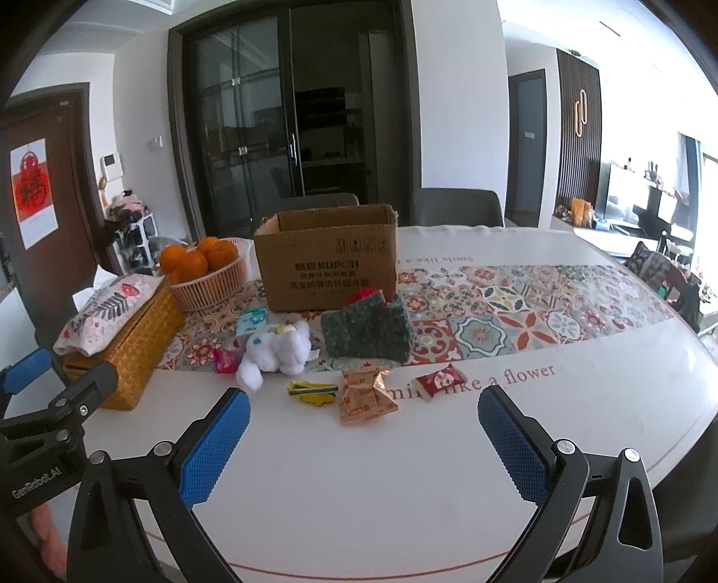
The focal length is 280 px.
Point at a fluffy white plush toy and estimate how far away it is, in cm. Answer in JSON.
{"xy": [282, 349], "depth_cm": 33.9}
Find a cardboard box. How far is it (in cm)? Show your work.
Location: (315, 256)
Edge pixels: (258, 264), (396, 253)
Size in pixels = sqrt((396 - 258)^2 + (264 - 253)^2) = 138 px
Actual size ≈ 22.8 cm
Depth = focal length * actual size / size in pixels = 280 * 22.8 / 138 = 46.3 cm
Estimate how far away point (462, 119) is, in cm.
128.6
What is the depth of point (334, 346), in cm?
38.0
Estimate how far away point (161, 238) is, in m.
1.496
